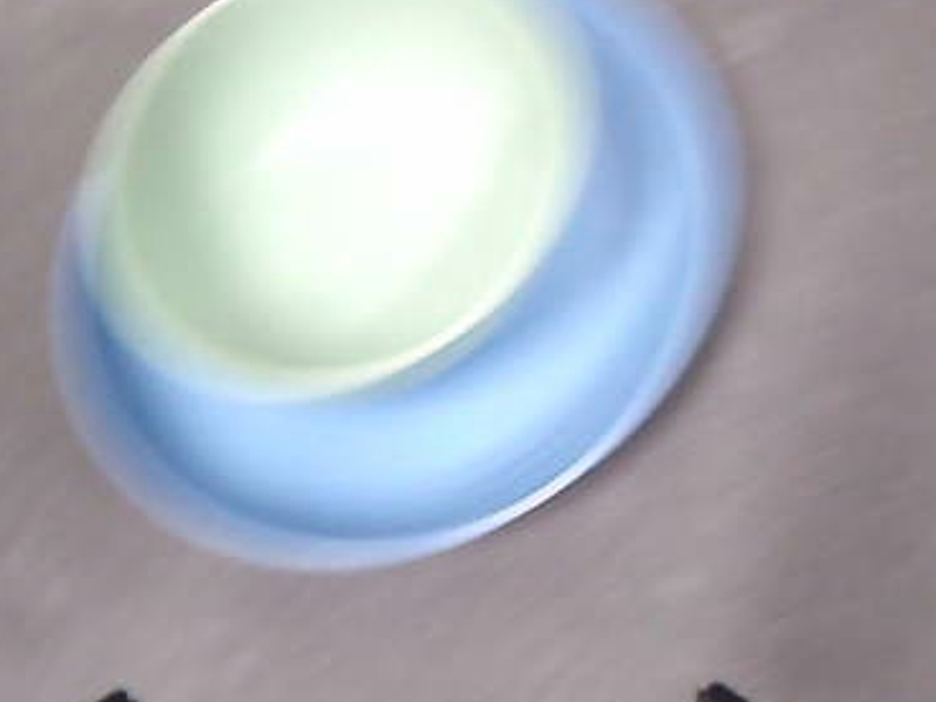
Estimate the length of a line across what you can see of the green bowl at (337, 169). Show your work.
Real size ≈ 12.7 cm
Edge pixels: (216, 1), (457, 339)
Size in the image = √((457 - 216)² + (339 - 1)²) = 415 px
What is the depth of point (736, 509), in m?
0.323
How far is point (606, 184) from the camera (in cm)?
36.0
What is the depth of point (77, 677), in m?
0.346
